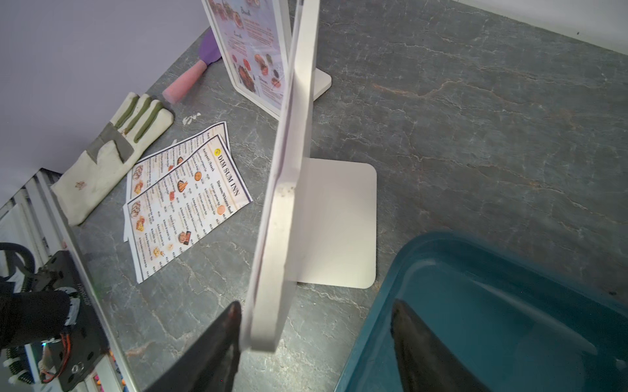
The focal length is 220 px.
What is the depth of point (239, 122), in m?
0.379
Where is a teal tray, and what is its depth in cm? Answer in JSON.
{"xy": [537, 334], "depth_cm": 20.9}
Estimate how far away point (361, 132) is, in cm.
32.1
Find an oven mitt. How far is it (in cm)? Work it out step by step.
Location: (140, 121)
Endpoints: (60, 206), (157, 100)
Size in pixels = sqrt((157 - 60)^2 + (206 - 100)^2) = 144 px
Actual size: about 25.9 cm
Depth = focal length * actual size / size in pixels = 220 * 25.9 / 144 = 39.6 cm
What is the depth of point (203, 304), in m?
0.296
